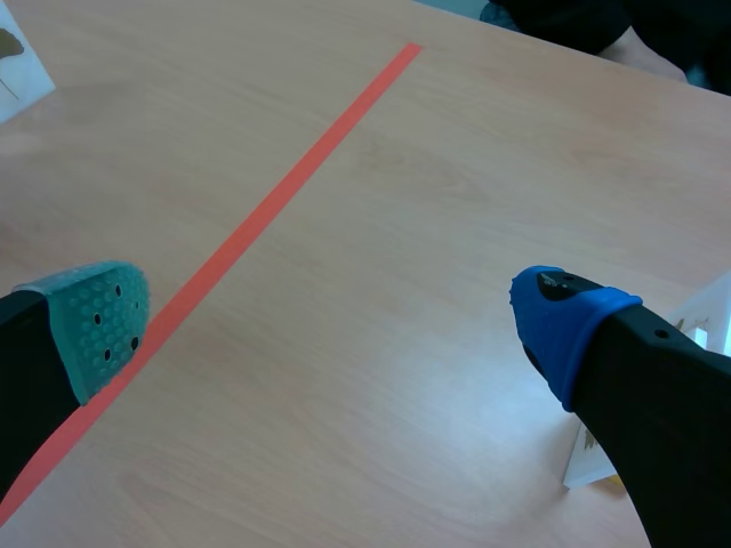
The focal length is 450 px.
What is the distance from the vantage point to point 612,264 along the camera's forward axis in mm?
377

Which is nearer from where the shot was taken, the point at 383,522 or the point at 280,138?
the point at 383,522

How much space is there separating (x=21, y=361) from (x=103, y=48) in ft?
1.893

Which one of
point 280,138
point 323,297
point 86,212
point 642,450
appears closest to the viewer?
point 642,450

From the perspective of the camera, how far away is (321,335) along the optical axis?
1.091 feet

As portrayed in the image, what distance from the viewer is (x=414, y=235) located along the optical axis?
0.387m

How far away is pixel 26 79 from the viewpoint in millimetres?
441

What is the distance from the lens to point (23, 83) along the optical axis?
1.445 ft

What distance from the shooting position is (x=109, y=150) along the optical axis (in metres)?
0.426

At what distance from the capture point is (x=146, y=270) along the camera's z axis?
0.356 metres

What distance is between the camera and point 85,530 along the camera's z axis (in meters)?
0.257

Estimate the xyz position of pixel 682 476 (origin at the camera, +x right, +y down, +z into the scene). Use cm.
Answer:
(4.8, 3.2, 6.9)

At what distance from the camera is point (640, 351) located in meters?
0.077

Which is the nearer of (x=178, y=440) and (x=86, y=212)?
(x=178, y=440)

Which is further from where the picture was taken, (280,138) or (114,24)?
(114,24)

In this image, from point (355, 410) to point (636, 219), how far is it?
0.308 meters

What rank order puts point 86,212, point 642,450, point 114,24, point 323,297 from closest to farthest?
point 642,450
point 323,297
point 86,212
point 114,24

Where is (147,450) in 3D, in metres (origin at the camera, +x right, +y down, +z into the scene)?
(-0.144, 0.114, 0.282)

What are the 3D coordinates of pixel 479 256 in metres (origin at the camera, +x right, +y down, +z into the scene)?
(0.090, -0.013, 0.377)

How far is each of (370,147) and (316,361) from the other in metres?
0.229

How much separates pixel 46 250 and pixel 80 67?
0.846 feet

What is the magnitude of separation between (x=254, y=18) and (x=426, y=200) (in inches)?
14.42

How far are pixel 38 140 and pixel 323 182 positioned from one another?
0.283m
